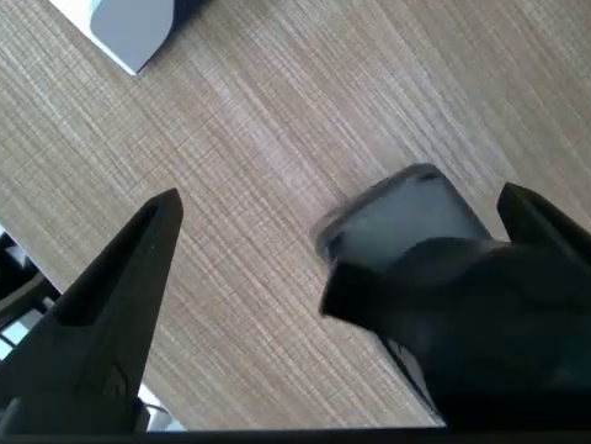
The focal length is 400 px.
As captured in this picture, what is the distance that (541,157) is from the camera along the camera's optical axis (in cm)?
19.1

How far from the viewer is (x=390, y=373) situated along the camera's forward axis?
204mm

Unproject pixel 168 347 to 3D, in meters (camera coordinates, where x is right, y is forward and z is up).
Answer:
(-0.065, 0.207, -0.064)

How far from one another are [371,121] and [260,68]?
59 millimetres

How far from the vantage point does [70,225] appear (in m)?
0.20

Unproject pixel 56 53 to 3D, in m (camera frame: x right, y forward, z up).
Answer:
(-0.115, 0.194, 0.081)

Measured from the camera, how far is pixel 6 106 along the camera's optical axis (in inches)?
7.78

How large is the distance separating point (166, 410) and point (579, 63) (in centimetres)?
26.7

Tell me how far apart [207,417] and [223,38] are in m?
0.19

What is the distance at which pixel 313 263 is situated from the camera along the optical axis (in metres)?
0.20

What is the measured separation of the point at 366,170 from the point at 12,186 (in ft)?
0.57

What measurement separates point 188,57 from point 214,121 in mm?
32

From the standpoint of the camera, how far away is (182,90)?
194mm

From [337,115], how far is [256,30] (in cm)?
5.5

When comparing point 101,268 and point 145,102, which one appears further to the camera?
point 145,102

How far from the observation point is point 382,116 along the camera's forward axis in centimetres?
19.2

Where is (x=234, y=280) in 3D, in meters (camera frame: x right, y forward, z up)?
(-0.030, 0.202, -0.029)

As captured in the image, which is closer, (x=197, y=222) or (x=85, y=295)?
(x=85, y=295)

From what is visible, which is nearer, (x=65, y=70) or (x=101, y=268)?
(x=101, y=268)

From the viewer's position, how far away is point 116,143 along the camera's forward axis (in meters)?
0.20

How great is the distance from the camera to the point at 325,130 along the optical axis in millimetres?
193
